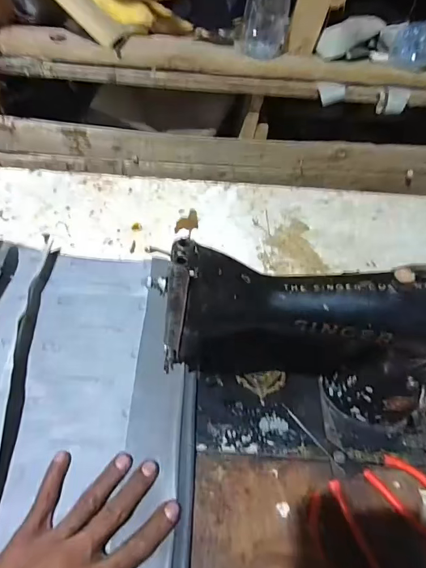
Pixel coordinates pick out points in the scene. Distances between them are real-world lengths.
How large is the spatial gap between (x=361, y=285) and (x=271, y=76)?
0.449m

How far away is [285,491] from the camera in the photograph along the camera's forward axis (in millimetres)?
409

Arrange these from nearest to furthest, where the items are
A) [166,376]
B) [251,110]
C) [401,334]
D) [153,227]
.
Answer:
[401,334], [166,376], [153,227], [251,110]

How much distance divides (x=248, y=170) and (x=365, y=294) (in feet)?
1.597

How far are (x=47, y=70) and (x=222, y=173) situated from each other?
35.4cm

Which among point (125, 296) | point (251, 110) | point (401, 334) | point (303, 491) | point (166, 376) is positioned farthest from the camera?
point (251, 110)

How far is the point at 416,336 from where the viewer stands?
0.350 metres

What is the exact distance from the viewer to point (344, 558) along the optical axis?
384 mm

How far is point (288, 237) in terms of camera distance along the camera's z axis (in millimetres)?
607

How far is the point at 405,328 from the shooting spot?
1.127 feet

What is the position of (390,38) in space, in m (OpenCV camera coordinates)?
(0.297, -0.414, 0.655)

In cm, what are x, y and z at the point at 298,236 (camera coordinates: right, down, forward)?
(12.9, -7.3, 61.3)

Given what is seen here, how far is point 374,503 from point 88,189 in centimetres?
55.0

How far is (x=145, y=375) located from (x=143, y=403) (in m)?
0.031

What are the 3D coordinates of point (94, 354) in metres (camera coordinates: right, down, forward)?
(-0.136, 0.080, 0.462)

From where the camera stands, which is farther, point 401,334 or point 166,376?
point 166,376

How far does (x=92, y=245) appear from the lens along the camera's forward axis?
0.559 m

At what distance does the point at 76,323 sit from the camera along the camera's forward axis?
0.482m

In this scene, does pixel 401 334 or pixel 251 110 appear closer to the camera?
pixel 401 334

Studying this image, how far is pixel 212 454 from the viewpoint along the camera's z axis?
41.9cm

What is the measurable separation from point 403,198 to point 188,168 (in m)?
0.383

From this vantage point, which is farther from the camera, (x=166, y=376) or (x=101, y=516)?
(x=166, y=376)

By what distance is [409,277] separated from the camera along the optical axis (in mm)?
332
